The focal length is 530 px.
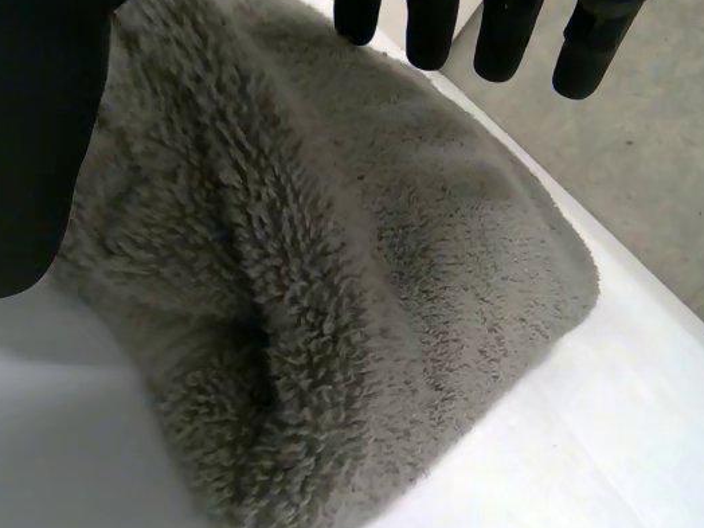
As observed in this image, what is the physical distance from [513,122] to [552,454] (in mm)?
734

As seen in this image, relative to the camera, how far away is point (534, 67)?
0.827 metres

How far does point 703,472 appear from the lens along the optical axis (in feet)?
0.891

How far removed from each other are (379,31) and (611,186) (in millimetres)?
409

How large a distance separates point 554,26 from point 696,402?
2.130ft

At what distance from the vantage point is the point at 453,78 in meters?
0.927

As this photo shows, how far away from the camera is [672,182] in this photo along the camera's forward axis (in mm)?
686

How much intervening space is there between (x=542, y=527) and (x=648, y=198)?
65.5cm

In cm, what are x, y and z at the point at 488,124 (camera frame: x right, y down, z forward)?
(21.1, -21.7, 82.5)

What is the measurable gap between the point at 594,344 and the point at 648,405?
0.041m

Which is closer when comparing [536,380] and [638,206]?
[536,380]

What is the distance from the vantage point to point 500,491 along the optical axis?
167mm

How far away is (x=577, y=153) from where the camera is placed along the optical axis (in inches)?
30.40

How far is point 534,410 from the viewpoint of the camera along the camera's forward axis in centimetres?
21.3

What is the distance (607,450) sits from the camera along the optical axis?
0.740ft

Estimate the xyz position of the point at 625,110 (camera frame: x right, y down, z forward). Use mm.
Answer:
(373, -210, 731)

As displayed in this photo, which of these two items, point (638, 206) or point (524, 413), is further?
point (638, 206)

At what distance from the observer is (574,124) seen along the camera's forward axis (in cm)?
77.7

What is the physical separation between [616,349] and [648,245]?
1.439 ft

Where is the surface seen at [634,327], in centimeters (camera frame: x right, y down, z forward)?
(21.2, 4.7, 40.4)
